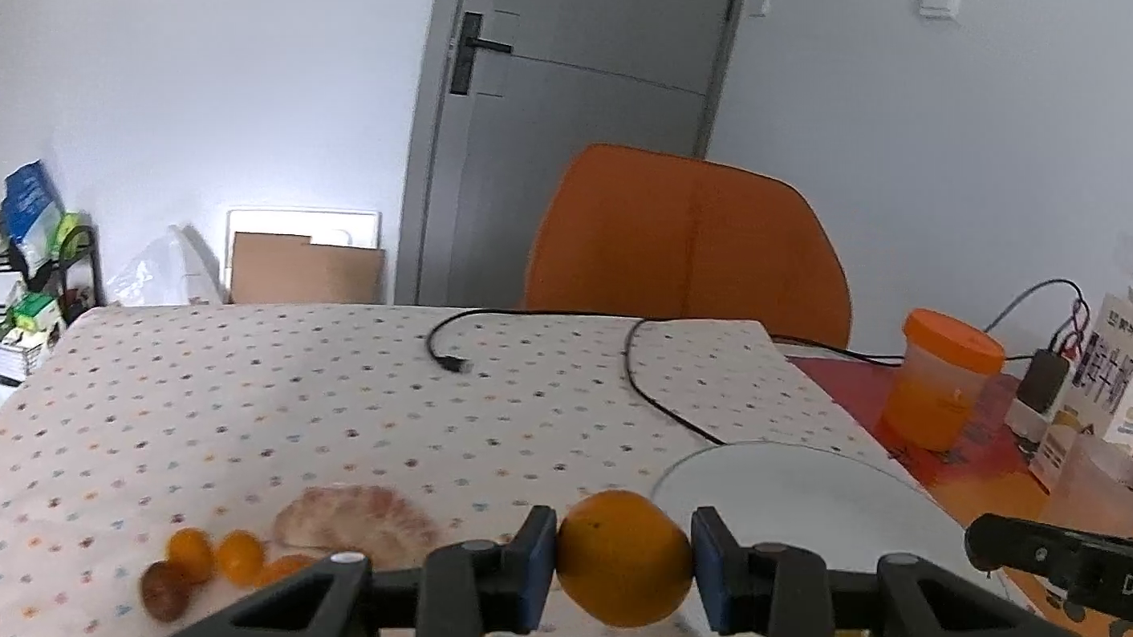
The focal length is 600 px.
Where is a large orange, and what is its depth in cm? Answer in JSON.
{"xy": [622, 553], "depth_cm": 13.3}
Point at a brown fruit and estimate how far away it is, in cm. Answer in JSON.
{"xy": [162, 586], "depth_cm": 18.4}
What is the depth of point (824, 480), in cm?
36.2
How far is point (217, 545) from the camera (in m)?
0.235
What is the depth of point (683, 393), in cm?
48.8
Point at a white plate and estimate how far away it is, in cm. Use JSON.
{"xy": [826, 503], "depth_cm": 35.4}
